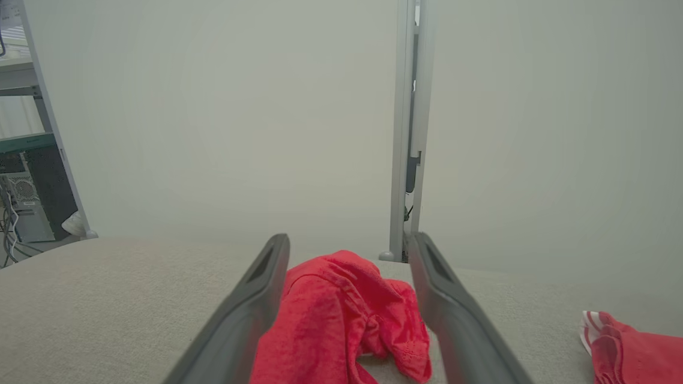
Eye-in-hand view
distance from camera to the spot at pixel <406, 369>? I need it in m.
0.223 m.
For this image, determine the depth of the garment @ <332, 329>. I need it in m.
0.206 m.
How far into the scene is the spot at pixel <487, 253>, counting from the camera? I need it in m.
0.696 m.
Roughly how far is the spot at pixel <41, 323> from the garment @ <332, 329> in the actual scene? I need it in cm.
35.8 cm.
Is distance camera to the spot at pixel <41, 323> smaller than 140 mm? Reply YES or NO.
NO.
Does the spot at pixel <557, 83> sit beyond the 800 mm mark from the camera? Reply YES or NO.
NO.
